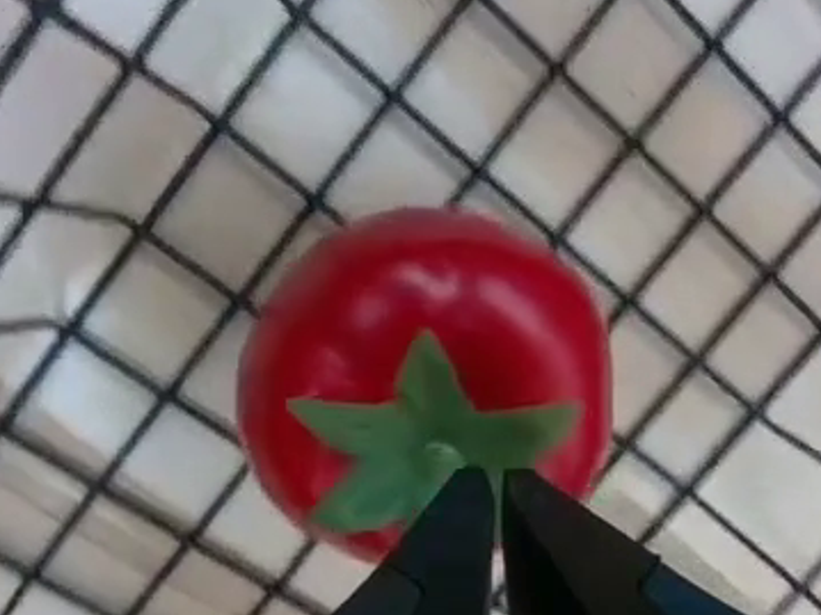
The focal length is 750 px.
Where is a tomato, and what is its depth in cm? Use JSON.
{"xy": [426, 307], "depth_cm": 11.7}
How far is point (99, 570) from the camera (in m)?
0.184
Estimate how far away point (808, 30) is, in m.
0.177
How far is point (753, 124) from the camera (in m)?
0.181
